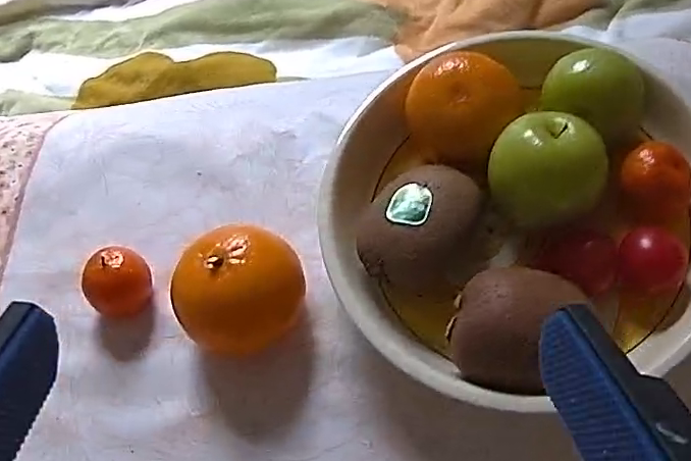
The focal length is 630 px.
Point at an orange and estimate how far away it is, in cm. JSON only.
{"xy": [240, 282], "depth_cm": 25.8}
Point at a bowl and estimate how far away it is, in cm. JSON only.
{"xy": [375, 130], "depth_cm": 31.8}
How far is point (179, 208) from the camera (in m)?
0.35
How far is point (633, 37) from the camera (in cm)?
55.4
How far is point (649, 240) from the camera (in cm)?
23.3
